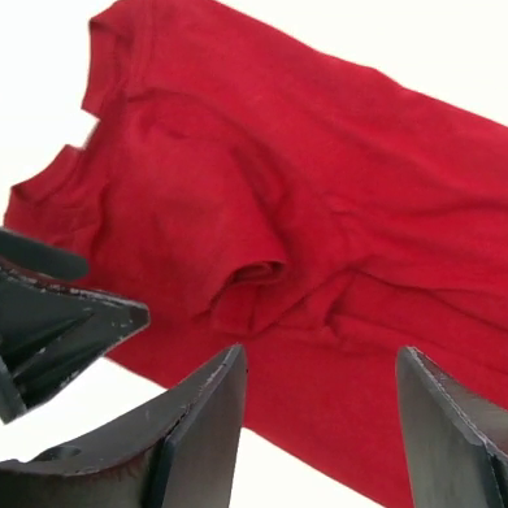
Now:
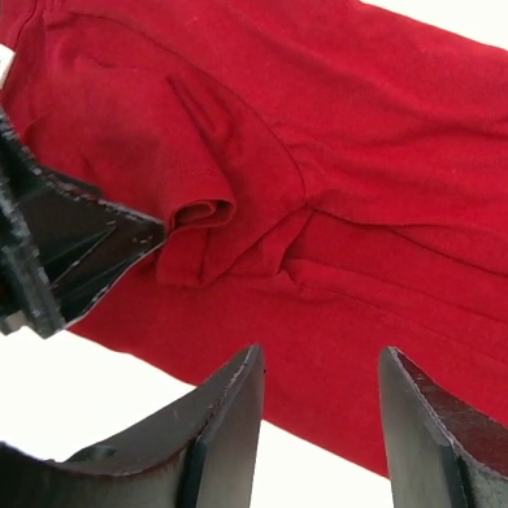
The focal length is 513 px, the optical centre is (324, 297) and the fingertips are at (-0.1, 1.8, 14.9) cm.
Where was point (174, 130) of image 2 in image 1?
[235, 195]
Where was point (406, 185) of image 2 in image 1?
[440, 252]
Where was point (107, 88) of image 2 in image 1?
[177, 155]
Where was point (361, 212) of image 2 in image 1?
[399, 275]
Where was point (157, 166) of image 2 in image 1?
[217, 228]
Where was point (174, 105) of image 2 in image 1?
[236, 173]
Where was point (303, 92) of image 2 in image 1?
[350, 166]
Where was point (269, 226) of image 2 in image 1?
[315, 284]
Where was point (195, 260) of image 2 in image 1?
[246, 312]
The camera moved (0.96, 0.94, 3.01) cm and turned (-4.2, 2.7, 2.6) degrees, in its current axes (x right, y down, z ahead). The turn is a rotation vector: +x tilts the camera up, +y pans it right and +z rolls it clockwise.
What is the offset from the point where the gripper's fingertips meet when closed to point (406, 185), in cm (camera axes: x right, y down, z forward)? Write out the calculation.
Same point in image 1: (440, 252)
Lens distortion: small
Without the rotation = (440, 252) rotated by (4.2, -2.7, -2.6) degrees = (413, 210)
Parallax in y = 210 - 185 = 25 px
Pixels from centre = 210 - 297 = -87 px
Depth = (focal length · move down - pixels from centre · move ahead) / parallax = (513 · 0.94 - (-87) · 3.01) / 25 = (482.22 - (-261.87)) / 25 = 744.09 / 25 = 29.8 cm
Right of the camera = (x - centre x) · depth / focal length = (406 - 324) · 29.8 / 513 = 4.8 cm
Down from the camera = (y - centre y) · depth / focal length = (185 - 297) · 29.8 / 513 = -6.5 cm
From the fingertips = (right, down, depth) - fingertips = (4.8, -6.5, 29.8) - (-0.1, 1.8, 14.9) = (4.9, -8.3, 14.9) cm
Between the fingers? no
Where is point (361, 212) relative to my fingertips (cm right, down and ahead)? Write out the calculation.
Same point in image 1: (399, 275)
Lens distortion: small
Without the rotation = (399, 275) rotated by (4.2, -2.7, -2.6) degrees = (373, 235)
Parallax in y = 235 - 212 = 23 px
Pixels from centre = 235 - 297 = -62 px
Depth = (focal length · move down - pixels from centre · move ahead) / parallax = (513 · 0.94 - (-62) · 3.01) / 23 = (482.22 - (-186.62)) / 23 = 668.84 / 23 = 29.1 cm
Right of the camera = (x - centre x) · depth / focal length = (361 - 324) · 29.1 / 513 = 2.1 cm
Down from the camera = (y - centre y) · depth / focal length = (212 - 297) · 29.1 / 513 = -4.8 cm
From the fingertips = (right, down, depth) - fingertips = (2.1, -4.8, 29.1) - (-0.1, 1.8, 14.9) = (2.2, -6.6, 14.2) cm
Between the fingers? no
